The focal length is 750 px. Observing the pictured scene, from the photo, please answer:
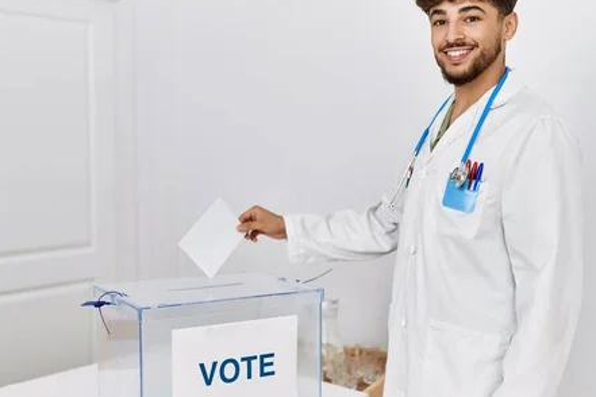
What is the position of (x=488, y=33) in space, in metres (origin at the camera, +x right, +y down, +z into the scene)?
(0.40, -0.35, 1.59)

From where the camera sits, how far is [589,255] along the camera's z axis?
6.84 feet

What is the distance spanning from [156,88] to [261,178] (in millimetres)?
735

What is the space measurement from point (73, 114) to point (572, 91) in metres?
1.94

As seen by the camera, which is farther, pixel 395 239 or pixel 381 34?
pixel 381 34

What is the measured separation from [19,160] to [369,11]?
1437mm

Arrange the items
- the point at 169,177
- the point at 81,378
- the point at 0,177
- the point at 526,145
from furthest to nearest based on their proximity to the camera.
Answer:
1. the point at 169,177
2. the point at 0,177
3. the point at 81,378
4. the point at 526,145

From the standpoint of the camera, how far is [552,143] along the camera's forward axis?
1.45m

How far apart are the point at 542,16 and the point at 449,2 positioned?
680mm

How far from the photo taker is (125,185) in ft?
10.8

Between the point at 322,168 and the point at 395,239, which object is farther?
the point at 322,168

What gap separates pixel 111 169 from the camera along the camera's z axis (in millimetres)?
3224

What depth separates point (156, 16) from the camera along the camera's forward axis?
329 centimetres

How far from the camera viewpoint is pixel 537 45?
2.17 metres

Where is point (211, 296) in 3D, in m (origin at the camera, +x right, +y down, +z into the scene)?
(-0.17, 0.19, 1.47)

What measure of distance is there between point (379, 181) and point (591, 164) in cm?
74

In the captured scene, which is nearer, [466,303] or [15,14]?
[466,303]

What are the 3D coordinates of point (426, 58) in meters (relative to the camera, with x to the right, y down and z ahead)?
(0.42, -0.45, 2.45)

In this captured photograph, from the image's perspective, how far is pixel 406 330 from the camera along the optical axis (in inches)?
64.8

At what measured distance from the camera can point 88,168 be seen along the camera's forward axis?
3.15 meters

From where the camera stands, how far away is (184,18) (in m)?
3.24

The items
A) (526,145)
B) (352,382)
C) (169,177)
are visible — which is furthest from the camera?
(169,177)

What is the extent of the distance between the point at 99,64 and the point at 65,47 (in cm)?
17
